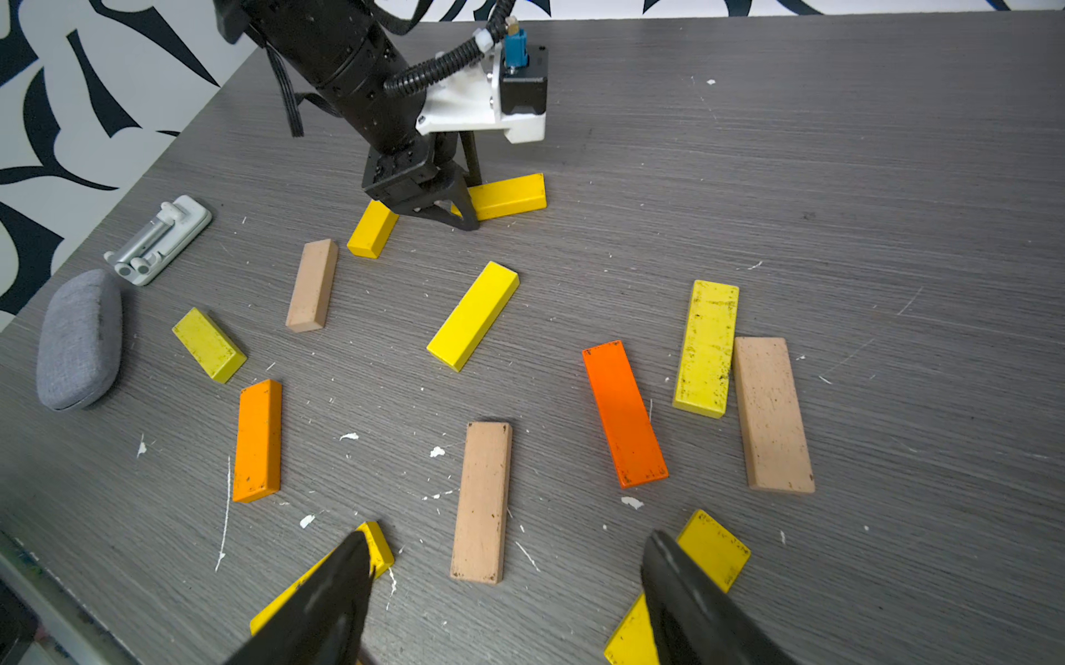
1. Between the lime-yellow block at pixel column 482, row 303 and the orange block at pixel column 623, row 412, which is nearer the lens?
The orange block
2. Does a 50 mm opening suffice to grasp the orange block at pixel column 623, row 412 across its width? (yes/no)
Yes
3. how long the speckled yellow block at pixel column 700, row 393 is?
89 mm
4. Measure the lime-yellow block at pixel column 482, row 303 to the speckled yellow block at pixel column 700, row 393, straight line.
168 mm
